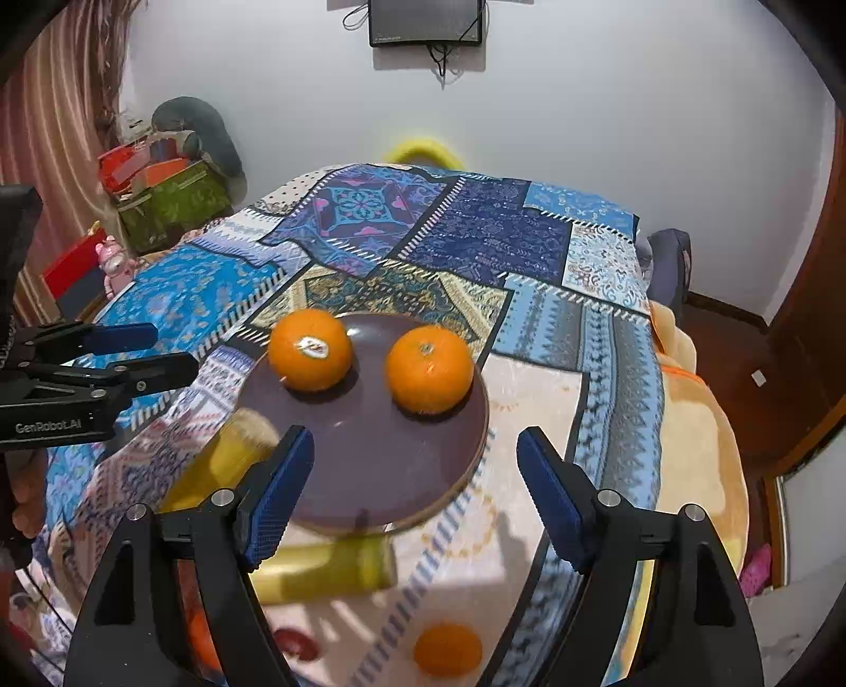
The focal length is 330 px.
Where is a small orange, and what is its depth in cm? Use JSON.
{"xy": [310, 349], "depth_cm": 22.2}
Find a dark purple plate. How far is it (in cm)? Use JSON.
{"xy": [389, 468], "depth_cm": 21.2}
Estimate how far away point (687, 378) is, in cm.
24.8
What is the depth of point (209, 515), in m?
0.06
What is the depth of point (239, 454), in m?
0.16
